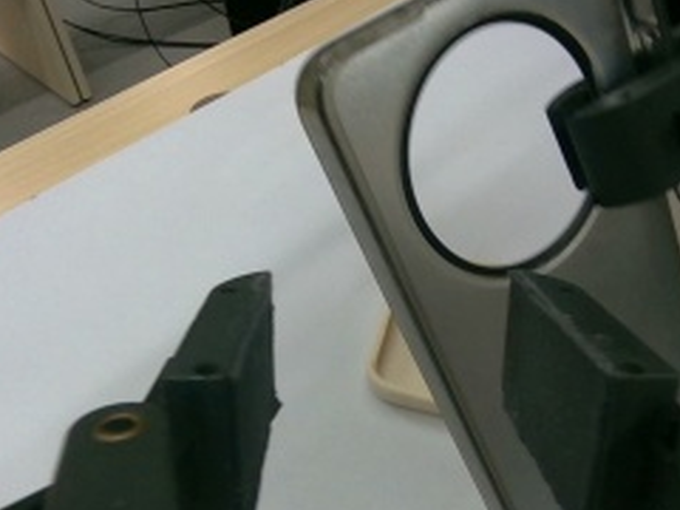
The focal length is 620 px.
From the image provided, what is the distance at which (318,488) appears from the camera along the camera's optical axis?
23.2cm

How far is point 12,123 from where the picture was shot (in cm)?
165.5

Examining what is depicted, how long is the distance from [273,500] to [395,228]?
15.2 centimetres

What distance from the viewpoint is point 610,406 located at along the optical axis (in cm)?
6.6

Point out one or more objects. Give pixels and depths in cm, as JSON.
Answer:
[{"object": "case", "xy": [471, 327], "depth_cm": 13.3}]

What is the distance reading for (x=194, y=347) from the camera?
80 millimetres

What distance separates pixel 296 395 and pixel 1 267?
182 millimetres

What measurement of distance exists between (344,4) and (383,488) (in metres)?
0.471

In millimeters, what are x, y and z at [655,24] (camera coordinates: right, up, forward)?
(67, 49, 131)

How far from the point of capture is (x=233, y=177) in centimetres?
37.1

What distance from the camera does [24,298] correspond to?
308 millimetres

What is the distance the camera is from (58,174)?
0.415 meters

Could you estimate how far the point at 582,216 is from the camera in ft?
0.485

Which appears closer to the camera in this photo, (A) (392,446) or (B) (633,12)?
(B) (633,12)

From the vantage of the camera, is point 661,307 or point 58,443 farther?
point 58,443

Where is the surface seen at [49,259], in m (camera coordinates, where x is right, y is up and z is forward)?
(-0.156, -0.002, 0.328)

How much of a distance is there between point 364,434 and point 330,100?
171 mm

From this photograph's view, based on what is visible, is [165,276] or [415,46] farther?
[165,276]
